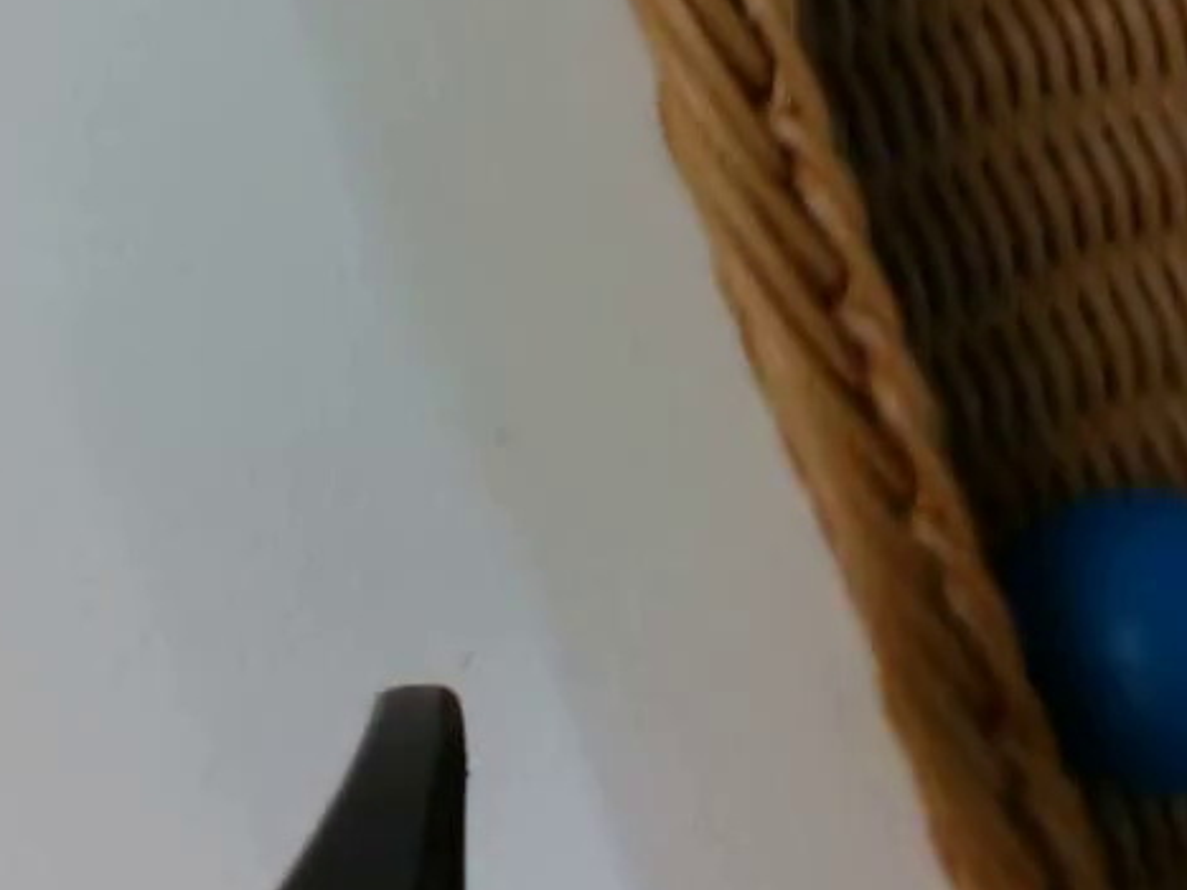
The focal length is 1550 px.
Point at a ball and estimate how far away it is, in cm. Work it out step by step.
Pixel: (1132, 634)
Opposite edges: (1122, 492), (1122, 787)
Size in pixels = 787 − 492 = 295 px
Actual size ≈ 3.9 cm
Distance from the camera = focal length × actual size ÷ size in pixels = 1550 × 3.9 ÷ 295 = 20.5 cm
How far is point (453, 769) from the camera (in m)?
0.099
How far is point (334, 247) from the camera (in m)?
0.226
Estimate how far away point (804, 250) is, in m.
0.185
